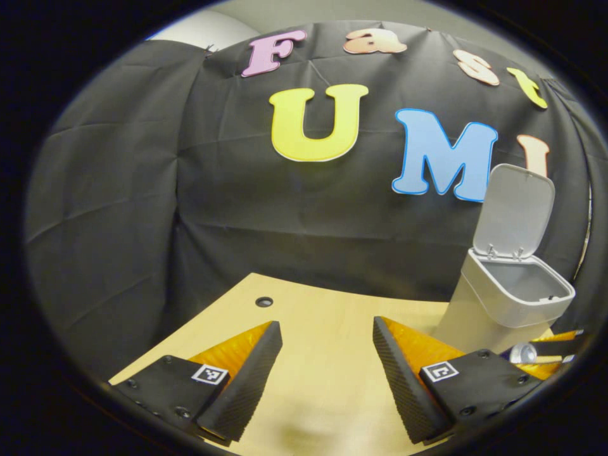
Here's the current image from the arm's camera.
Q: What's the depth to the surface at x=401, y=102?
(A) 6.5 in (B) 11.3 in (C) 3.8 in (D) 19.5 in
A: D
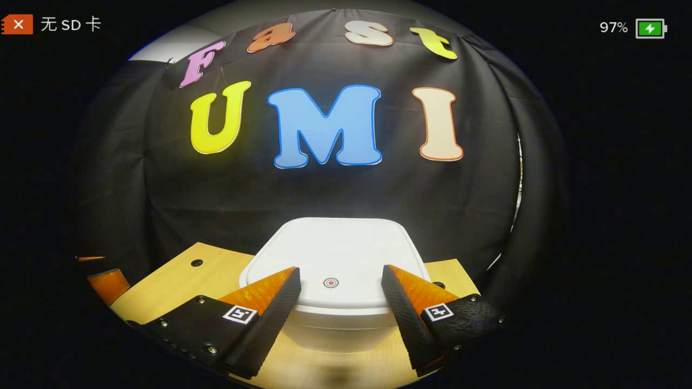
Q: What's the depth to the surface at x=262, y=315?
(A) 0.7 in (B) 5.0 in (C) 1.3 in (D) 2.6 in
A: D
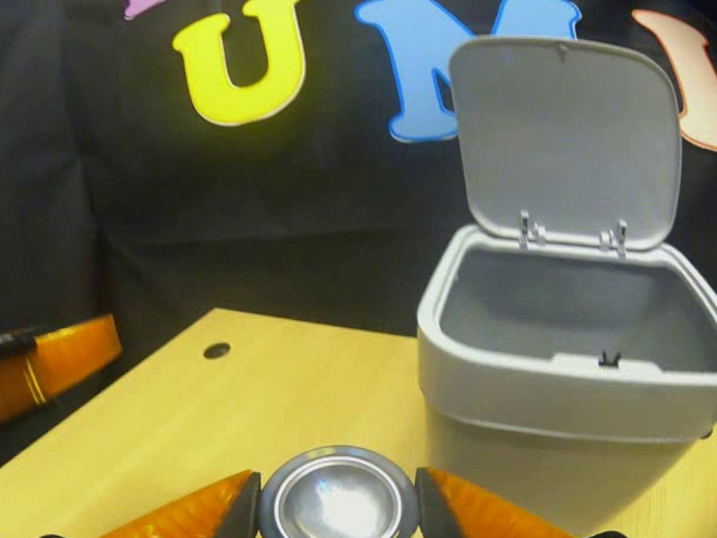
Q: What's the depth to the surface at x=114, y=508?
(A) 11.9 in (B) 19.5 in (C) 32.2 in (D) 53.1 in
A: A
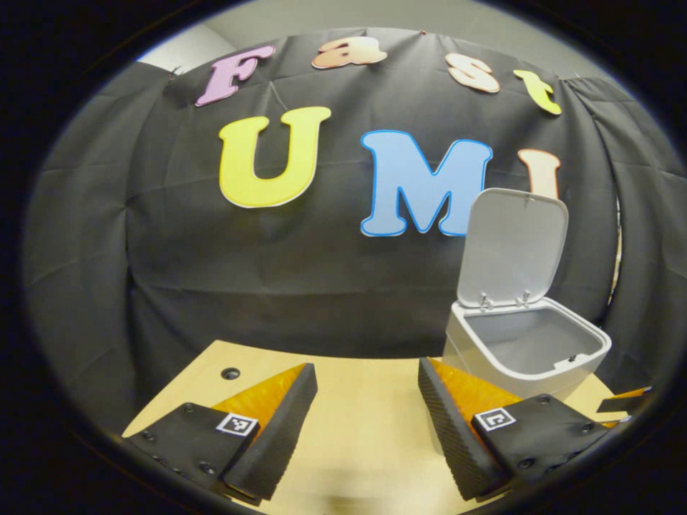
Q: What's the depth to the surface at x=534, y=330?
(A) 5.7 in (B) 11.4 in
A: B
